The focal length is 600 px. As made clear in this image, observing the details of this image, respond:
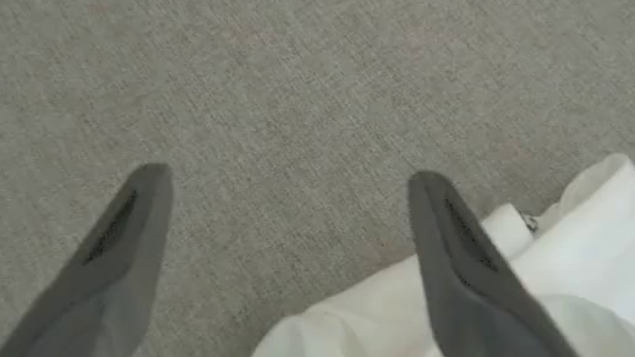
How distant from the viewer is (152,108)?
19.1cm

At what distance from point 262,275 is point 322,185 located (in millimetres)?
34

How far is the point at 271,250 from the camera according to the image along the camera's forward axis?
0.182 metres

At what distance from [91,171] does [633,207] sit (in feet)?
0.520

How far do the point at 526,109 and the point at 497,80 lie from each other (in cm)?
1.4

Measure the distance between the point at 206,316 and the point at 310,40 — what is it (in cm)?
9.7

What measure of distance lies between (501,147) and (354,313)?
7.5cm

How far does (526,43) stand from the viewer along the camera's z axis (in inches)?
8.50

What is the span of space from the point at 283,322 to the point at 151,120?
2.97 inches

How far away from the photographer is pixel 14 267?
0.173 metres

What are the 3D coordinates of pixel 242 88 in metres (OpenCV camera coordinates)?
(-0.025, -0.030, 0.197)

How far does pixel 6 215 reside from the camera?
17.6 centimetres

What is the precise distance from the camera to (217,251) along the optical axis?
0.590 ft

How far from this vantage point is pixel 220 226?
0.598 feet

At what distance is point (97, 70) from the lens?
193mm

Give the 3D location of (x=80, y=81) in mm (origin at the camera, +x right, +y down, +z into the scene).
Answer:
(-78, -32, 191)

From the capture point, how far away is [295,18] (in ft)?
0.683

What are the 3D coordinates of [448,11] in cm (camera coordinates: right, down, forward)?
(4.7, -6.0, 21.7)
